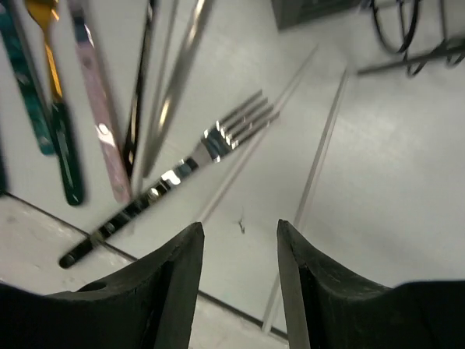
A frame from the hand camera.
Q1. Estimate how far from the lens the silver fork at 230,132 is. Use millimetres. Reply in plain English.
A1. I'd estimate 237 millimeters.

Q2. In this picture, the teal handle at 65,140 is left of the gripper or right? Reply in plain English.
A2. Left for the teal handle at 65,140.

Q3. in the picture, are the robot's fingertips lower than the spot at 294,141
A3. Yes.

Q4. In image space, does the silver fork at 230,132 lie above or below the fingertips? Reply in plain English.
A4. The silver fork at 230,132 appears above the fingertips in the shot.

